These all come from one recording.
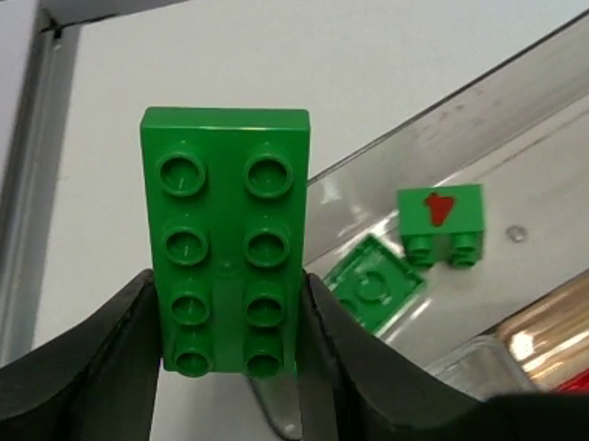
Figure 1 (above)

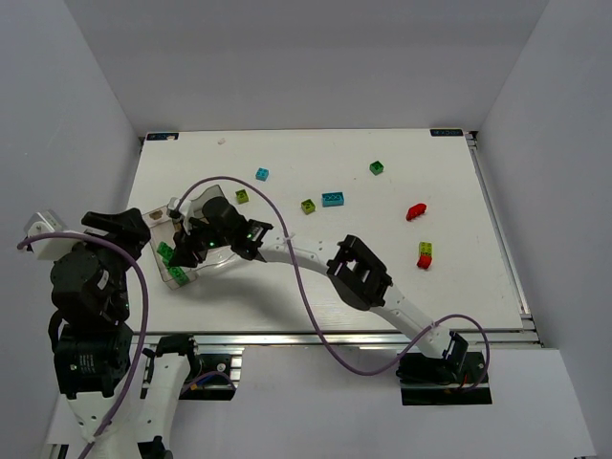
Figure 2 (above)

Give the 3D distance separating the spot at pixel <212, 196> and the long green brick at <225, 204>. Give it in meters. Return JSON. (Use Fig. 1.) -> {"value_m": 0.003}
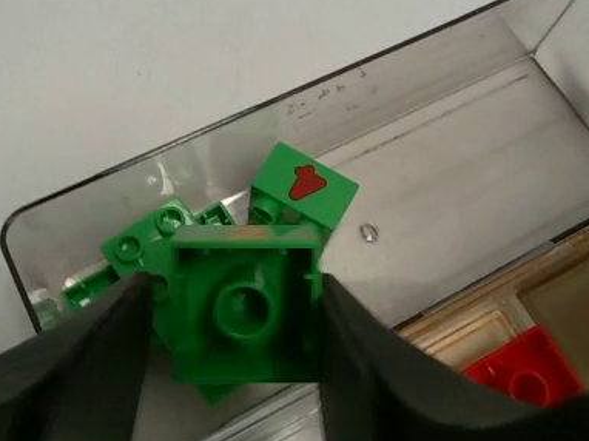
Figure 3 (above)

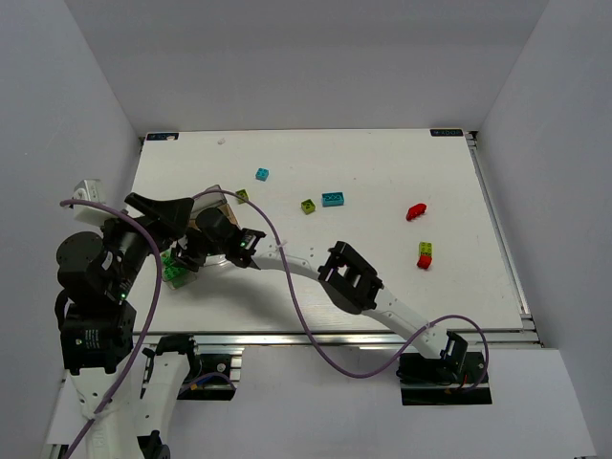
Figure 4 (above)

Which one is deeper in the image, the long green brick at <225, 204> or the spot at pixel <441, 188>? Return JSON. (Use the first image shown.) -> {"value": "spot at pixel <441, 188>"}
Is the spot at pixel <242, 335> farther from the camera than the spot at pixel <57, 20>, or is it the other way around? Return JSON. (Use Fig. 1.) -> {"value": "spot at pixel <57, 20>"}
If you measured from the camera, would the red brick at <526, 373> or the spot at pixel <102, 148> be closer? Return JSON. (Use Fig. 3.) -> {"value": "red brick at <526, 373>"}
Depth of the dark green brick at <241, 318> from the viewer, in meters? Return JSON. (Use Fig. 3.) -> {"value_m": 0.137}
